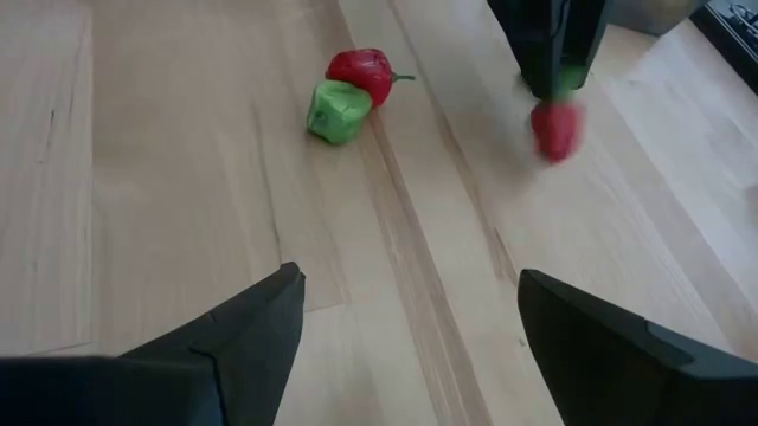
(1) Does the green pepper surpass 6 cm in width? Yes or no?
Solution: No
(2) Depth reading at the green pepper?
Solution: 19.0 cm
